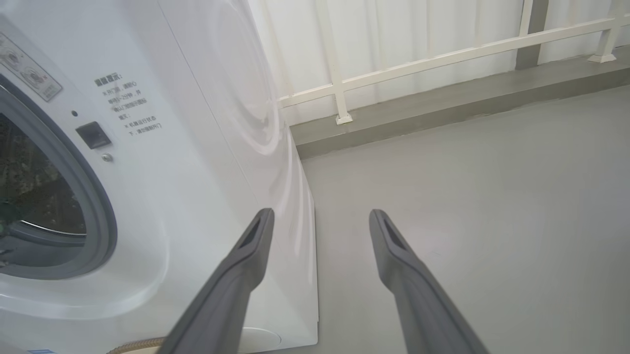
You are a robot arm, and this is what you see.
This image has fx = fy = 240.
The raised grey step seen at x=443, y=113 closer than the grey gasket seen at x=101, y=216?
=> No
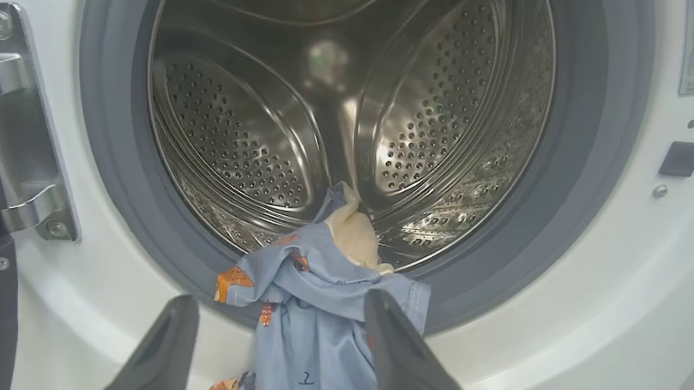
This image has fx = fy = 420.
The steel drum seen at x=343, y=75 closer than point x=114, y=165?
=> No
